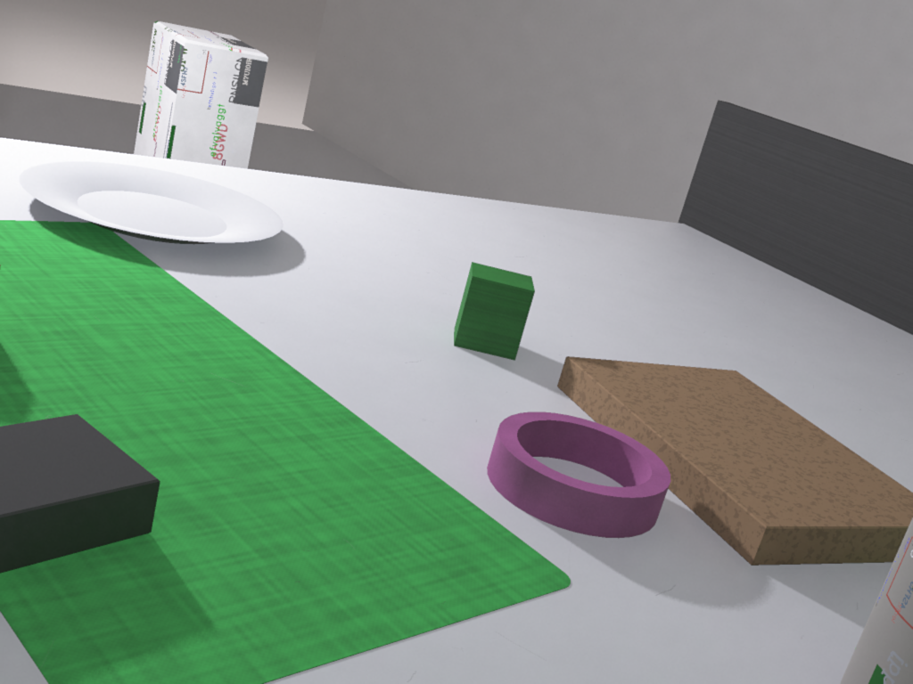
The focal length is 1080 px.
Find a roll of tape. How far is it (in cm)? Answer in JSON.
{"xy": [571, 494], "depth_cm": 54.7}
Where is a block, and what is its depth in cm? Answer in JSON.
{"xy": [493, 311], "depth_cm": 76.6}
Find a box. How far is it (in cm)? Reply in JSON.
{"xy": [748, 462], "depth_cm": 63.8}
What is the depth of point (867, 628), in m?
0.452
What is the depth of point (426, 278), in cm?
91.9
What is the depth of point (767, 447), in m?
0.669
